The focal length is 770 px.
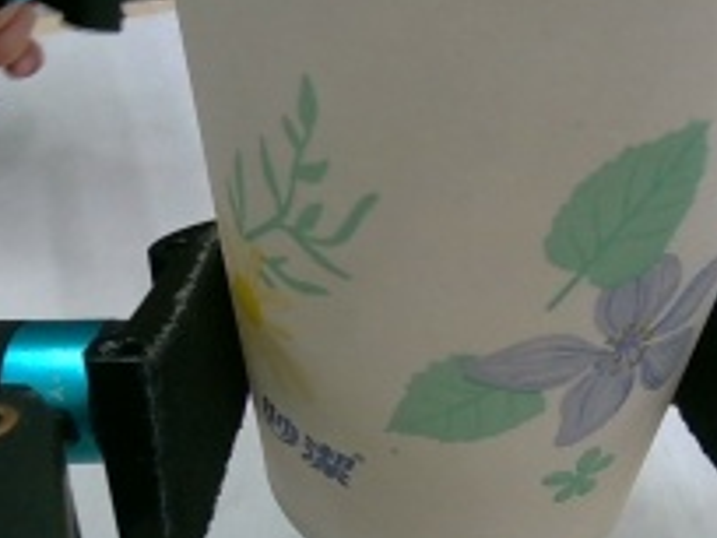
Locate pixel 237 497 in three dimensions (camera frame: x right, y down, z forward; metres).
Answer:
(-0.032, 0.060, 0.200)

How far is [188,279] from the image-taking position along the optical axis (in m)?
0.09

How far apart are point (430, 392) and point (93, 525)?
0.500 ft

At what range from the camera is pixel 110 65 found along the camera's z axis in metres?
0.42

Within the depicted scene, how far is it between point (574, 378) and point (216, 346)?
0.134 feet

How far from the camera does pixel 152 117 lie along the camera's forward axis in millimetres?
370

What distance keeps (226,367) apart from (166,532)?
2.2 cm

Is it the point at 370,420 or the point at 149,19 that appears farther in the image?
the point at 149,19

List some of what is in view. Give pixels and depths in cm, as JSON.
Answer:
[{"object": "tapered white paper cup", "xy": [497, 226], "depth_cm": 6.2}]

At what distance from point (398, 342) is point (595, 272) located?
0.02 metres

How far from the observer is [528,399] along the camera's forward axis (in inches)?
2.91

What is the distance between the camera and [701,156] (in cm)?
6.2

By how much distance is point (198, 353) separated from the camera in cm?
8.5

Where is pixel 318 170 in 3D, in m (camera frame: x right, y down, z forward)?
(-0.003, -0.008, 0.063)

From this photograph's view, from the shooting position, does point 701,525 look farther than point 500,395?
Yes

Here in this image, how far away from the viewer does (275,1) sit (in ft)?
0.19

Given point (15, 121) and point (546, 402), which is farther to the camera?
point (15, 121)

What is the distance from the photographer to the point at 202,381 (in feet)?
0.28
